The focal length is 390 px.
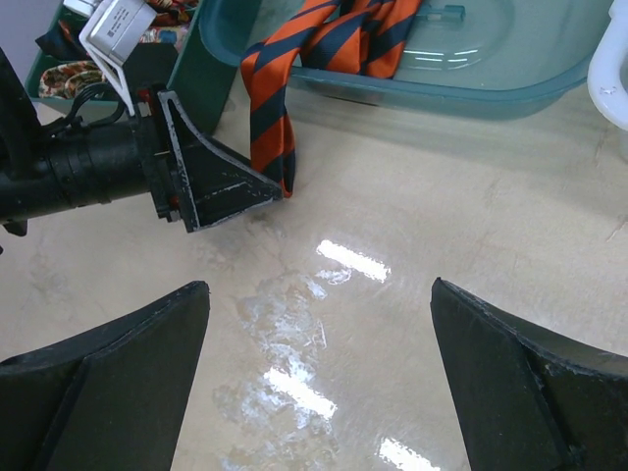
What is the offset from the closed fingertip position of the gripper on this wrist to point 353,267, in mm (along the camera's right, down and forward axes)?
(29, 4, 183)

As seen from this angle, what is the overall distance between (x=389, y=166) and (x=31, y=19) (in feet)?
1.904

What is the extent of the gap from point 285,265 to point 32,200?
0.197 meters

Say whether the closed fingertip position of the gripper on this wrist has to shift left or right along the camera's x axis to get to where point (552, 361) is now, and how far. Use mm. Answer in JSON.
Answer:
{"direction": "right", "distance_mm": 45}

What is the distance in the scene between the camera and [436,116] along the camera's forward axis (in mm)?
341

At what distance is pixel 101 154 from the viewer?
269mm

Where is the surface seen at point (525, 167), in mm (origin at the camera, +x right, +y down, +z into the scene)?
(160, -58, 302)

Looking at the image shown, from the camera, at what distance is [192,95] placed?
38.5 cm

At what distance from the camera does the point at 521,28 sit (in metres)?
0.331

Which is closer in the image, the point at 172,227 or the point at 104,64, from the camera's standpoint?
the point at 104,64

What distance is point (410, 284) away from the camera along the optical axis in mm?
311

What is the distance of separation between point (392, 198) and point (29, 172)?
269mm

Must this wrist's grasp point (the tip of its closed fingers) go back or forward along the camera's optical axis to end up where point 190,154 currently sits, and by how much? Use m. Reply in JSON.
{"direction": "forward", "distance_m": 0.132}

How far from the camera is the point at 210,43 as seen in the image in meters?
0.360

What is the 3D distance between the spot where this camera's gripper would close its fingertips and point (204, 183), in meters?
0.180

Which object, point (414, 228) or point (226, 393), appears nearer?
point (414, 228)

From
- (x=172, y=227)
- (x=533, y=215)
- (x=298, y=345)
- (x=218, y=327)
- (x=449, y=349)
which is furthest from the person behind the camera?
(x=172, y=227)

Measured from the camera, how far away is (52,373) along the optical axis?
0.211ft

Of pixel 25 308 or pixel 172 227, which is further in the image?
pixel 25 308

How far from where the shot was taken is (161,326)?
0.106 metres

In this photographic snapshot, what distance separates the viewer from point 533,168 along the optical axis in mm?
299

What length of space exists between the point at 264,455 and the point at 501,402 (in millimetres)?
282

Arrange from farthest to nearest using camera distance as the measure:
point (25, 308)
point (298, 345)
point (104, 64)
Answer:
point (25, 308), point (298, 345), point (104, 64)

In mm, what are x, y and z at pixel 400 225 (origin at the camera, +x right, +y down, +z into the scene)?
(67, -14, 327)

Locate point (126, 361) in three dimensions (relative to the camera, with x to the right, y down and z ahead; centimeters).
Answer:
(-4.5, 2.7, 8.7)

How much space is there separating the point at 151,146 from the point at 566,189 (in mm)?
304
